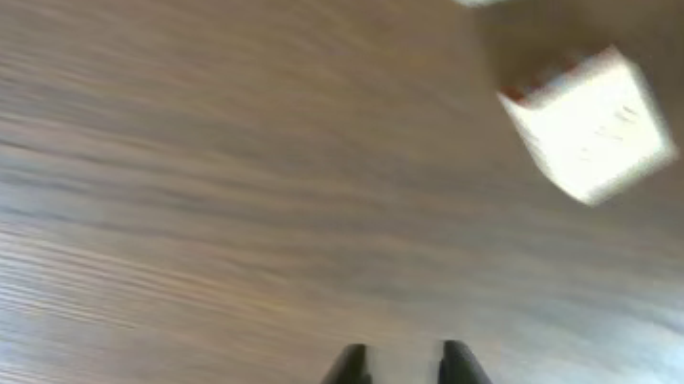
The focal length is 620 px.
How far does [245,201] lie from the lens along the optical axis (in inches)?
7.94

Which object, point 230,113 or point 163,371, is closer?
point 230,113

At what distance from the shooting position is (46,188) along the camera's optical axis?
20.3 cm

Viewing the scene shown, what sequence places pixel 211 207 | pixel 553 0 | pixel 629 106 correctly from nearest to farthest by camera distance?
1. pixel 629 106
2. pixel 553 0
3. pixel 211 207

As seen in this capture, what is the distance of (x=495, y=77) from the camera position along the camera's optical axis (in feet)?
0.618

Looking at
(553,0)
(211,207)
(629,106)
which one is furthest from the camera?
(211,207)

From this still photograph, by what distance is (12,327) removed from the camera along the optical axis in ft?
0.707

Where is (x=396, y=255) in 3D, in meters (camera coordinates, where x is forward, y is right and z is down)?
(0.205, 0.018, 0.020)

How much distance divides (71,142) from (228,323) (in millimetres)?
75

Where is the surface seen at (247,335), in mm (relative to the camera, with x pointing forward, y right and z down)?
(214, -31, 47)

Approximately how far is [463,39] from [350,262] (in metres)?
0.080

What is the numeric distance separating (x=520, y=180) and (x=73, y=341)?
15.5cm

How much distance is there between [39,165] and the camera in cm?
20.1

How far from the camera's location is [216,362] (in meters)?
0.217

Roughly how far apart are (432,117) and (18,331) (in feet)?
0.497

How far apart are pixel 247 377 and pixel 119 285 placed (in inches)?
2.04

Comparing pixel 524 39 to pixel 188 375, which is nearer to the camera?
pixel 524 39

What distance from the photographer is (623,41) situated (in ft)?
0.603

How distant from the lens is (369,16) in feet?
0.608

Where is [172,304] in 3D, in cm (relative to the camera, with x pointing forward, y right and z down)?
(21.2, -5.4, 3.6)

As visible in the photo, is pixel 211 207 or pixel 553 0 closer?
pixel 553 0

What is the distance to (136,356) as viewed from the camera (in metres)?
0.217

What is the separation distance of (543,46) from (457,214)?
0.060 metres
